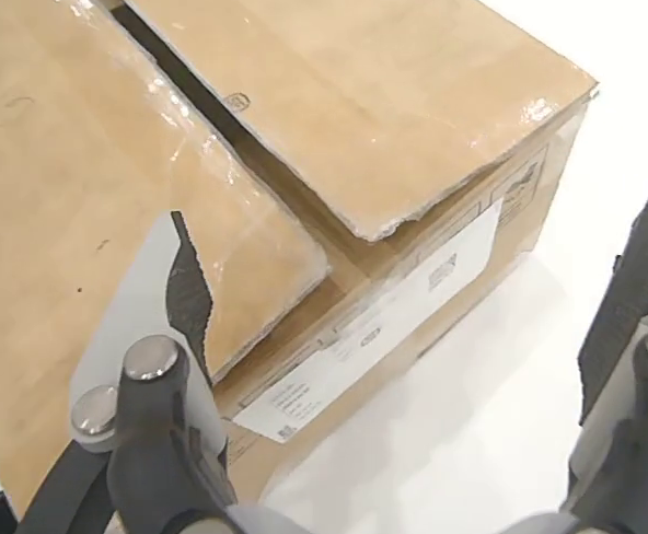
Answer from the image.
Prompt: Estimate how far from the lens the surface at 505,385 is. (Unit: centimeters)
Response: approximately 30.5 cm

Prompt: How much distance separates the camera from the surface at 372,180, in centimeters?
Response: approximately 17.2 cm

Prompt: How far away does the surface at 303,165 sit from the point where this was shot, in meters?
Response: approximately 0.178 m

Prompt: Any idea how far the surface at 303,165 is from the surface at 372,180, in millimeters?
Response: approximately 24 mm

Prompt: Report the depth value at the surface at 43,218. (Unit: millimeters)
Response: approximately 204 mm

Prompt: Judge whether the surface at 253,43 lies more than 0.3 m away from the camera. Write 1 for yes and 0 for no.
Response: 0

